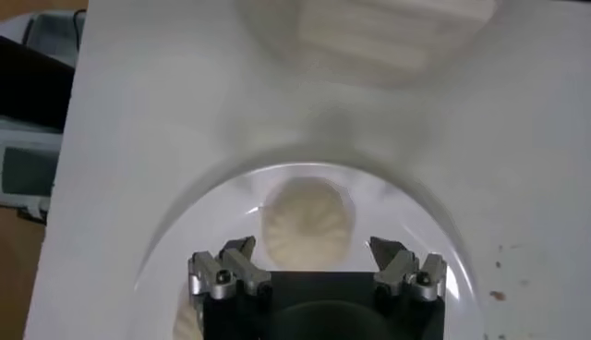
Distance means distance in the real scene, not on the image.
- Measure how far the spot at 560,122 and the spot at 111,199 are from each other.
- 0.475m
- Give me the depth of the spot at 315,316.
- 0.131m
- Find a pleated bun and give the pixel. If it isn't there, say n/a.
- 307,217
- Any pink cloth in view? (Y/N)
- N
